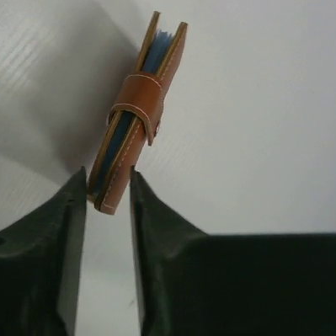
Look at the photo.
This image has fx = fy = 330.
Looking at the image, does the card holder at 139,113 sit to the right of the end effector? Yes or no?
Yes.
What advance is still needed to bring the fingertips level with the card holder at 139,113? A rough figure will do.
Still 3 cm.
